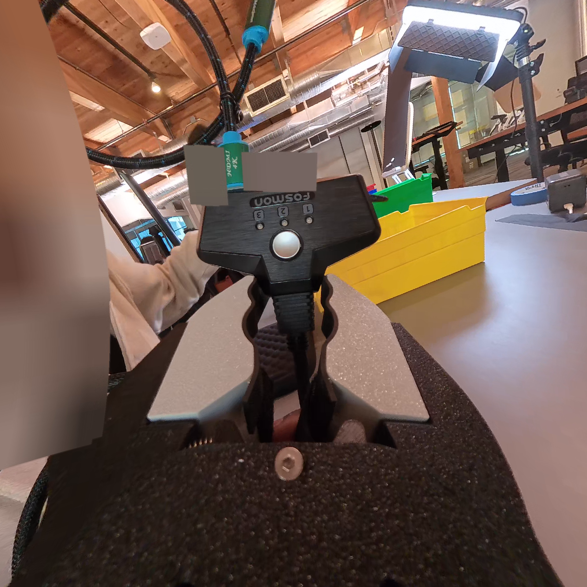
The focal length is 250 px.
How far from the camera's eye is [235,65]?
13.288ft

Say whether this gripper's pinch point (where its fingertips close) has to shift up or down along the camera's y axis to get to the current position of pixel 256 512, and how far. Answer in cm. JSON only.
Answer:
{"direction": "down", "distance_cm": 4.7}

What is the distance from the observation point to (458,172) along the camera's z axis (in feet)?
14.50

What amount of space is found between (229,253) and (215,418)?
0.08 meters

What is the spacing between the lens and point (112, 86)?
136.63 inches

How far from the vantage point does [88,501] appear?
1.87 inches

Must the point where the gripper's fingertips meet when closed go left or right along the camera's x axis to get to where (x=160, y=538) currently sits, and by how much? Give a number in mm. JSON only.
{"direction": "left", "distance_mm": 20}

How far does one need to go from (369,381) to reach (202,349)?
5.3cm

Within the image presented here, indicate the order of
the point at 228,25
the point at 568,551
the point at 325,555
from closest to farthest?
the point at 325,555, the point at 568,551, the point at 228,25

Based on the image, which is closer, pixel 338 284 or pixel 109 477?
pixel 109 477

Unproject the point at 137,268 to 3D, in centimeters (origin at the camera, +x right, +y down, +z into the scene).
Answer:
(-28.2, -4.5, 44.4)

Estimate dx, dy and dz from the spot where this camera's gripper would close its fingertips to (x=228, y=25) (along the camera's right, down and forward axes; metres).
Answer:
(-0.865, -3.552, 3.127)

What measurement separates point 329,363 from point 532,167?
1.04 metres

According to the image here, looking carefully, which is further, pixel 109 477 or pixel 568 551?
pixel 568 551

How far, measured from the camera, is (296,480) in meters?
0.05

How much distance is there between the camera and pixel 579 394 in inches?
6.85

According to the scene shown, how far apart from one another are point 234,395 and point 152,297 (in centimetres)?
45.3

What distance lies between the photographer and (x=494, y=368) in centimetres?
21.9

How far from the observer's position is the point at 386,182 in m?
3.90

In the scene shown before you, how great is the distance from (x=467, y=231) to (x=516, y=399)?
0.914ft

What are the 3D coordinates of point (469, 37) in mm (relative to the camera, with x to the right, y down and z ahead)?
(429, -625, 601)

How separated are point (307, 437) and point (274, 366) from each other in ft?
0.71

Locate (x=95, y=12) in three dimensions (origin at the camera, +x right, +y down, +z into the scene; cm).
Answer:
(-199.7, -283.4, 248.9)

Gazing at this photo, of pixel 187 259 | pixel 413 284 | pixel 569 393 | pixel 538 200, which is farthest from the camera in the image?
pixel 538 200

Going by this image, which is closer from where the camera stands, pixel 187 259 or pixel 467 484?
pixel 467 484

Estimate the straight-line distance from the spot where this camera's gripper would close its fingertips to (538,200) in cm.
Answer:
73.0

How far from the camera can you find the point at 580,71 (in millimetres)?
2332
